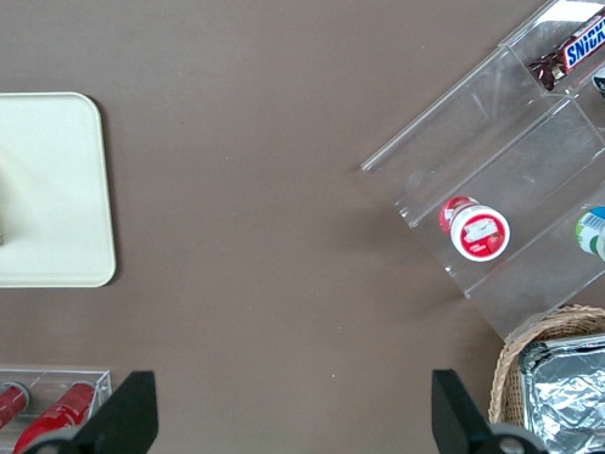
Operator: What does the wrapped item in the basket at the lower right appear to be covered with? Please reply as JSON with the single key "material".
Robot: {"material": "aluminum foil"}
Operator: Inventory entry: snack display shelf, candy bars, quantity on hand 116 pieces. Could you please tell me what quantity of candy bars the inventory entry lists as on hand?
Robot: The entry lists 116 pieces on hand.
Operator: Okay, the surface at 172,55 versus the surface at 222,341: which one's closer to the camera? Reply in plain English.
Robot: The closer one is the surface at 172,55.
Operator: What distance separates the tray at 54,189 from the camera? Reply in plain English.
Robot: Estimated at 0.648 meters.
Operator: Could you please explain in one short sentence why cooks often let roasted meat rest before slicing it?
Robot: Resting helps the meat keep more of its juices when it is sliced.
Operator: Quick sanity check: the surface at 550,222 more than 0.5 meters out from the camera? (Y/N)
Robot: Y.
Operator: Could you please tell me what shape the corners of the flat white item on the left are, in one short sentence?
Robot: The visible corners of the flat white item are rounded.
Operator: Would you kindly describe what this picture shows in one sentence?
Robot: A brown surface is seen from above with a flat white item on the left, a clear plastic holder with a candy bar and small round-lidded containers on the right, a woven basket with a foil-covered item at the lower right, and red items in a clear container at the lower left, with dark gripper fingers at the bottom edge.
